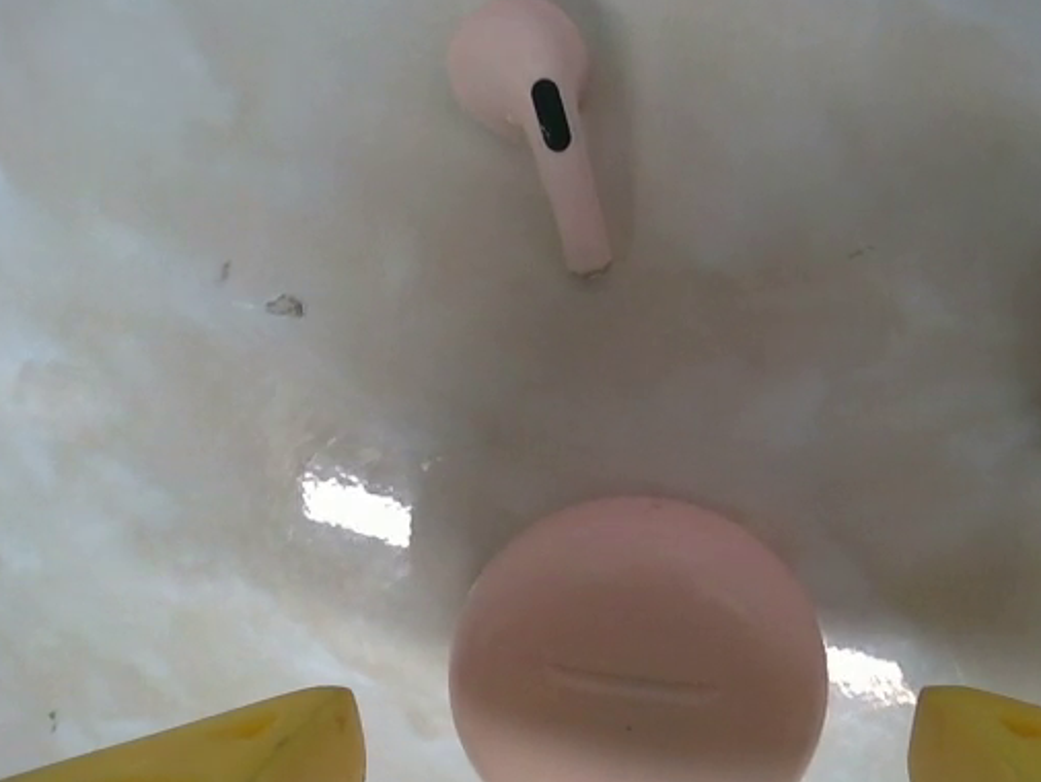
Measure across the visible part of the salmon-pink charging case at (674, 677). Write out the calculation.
Actual size ≈ 4.8 cm
Edges: (451, 677), (826, 677)
Size in the image = 826 − 451 = 375 px
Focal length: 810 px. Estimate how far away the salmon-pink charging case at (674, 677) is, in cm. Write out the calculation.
Distance = focal length × actual size ÷ size in the image = 810 × 4.8 ÷ 375 = 10.4 cm
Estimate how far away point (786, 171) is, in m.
0.102
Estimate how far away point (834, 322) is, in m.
0.105
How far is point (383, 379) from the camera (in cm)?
11.3
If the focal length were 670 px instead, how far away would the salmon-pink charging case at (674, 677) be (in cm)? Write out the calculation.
Distance = focal length × actual size ÷ size in the image = 670 × 4.8 ÷ 375 = 8.6 cm
